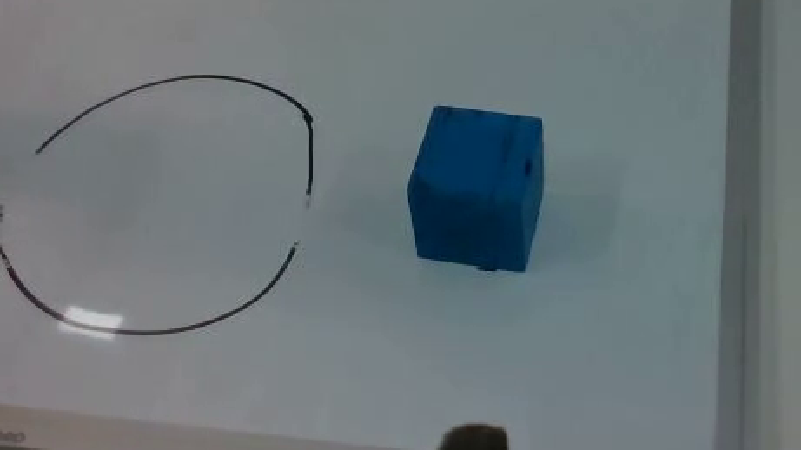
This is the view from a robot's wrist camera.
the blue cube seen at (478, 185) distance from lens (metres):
0.432
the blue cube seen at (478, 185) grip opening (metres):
0.058
